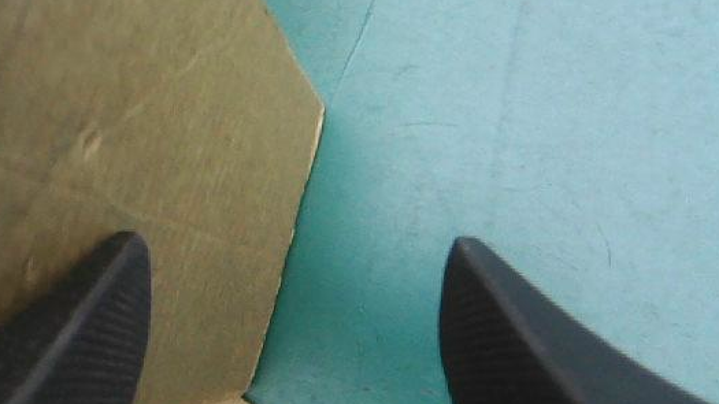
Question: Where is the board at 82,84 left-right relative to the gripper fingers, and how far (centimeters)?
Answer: 3.2 centimetres to the left.

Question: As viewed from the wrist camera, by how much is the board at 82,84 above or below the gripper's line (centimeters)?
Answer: 4.1 centimetres up.

